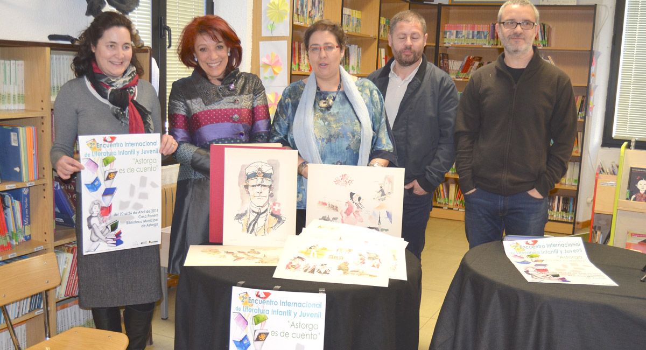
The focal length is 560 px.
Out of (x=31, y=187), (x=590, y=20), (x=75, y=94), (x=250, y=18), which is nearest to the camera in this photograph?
(x=75, y=94)

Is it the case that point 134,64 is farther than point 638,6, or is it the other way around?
point 638,6

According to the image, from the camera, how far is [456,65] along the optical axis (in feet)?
21.9

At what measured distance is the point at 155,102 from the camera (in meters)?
2.66

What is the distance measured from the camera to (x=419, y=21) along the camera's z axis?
2.89 meters

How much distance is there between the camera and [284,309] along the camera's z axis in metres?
1.71

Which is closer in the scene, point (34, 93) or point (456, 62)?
point (34, 93)

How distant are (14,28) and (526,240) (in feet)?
8.92

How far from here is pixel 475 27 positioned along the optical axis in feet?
21.5

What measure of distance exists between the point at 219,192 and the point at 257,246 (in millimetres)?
250

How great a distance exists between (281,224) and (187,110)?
29.2 inches

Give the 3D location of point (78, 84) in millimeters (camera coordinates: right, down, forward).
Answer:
(-1059, -390, 2445)

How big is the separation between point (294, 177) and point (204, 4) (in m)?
2.78

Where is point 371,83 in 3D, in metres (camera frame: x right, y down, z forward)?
(0.22, -0.42, 2.60)

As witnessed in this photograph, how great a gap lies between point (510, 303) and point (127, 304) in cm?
173

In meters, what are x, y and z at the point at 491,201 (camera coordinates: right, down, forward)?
(0.82, 0.13, 2.74)

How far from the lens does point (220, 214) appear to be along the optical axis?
2166 millimetres

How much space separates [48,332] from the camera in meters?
2.36

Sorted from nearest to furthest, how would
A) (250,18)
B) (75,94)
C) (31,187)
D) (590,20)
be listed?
(75,94), (31,187), (250,18), (590,20)

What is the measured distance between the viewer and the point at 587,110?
612 cm

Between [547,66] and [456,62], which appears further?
[456,62]

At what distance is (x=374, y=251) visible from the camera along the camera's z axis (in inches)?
77.6

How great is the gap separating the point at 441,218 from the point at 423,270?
2.08m
